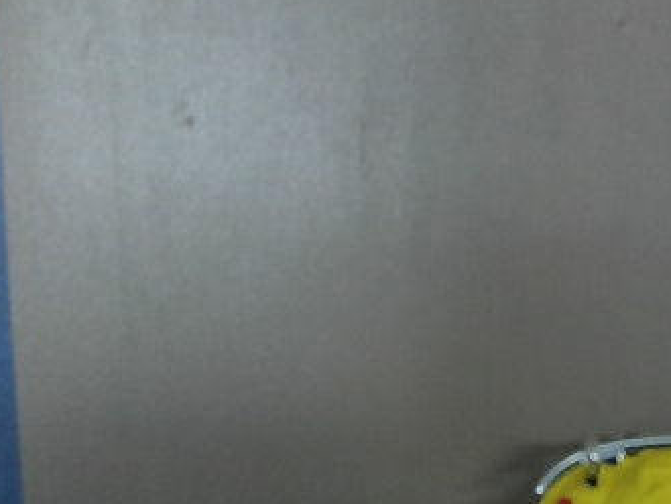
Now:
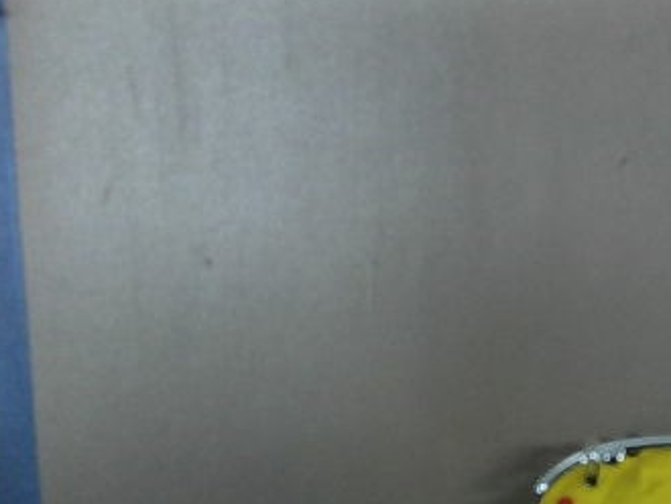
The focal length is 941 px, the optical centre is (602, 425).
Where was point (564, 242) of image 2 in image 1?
[556, 106]
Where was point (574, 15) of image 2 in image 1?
out of view
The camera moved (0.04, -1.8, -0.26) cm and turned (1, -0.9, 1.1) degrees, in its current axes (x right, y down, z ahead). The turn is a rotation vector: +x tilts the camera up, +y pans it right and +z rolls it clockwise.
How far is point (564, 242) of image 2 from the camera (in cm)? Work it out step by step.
Match in image 1: (556, 106)
Lens distortion: small
Without the rotation = (556, 106) rotated by (-1, 0.9, -1.1) degrees = (565, 125)
Parallax in y = 125 - 242 = -117 px
Pixels from centre = 125 - 425 = -300 px
Depth = (focal length * move down - pixels from centre * move ahead) / parallax = (941 * (-1.8) - (-300) * (-0.26)) / (-117) = (-1693.8 - 78) / (-117) = -1771.8 / (-117) = 15.1 cm
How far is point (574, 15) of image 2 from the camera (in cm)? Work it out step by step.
Match in image 1: out of view, so can't triangulate
Depth ~ 14.5 cm
